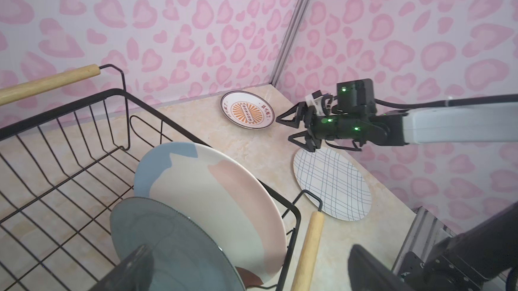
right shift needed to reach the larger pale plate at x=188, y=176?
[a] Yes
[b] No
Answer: [b]
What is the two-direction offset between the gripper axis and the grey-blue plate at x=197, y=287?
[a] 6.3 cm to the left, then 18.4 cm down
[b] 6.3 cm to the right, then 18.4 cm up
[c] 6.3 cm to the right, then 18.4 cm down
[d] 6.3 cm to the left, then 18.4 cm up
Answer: [a]
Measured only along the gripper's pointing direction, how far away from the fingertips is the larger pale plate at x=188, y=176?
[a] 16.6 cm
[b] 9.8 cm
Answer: [a]
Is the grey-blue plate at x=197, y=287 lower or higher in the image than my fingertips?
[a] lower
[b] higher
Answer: [a]
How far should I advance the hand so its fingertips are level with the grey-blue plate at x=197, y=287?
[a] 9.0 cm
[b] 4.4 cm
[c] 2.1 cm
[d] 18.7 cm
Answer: [a]
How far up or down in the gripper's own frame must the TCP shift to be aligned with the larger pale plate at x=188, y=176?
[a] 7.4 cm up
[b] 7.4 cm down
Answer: [b]
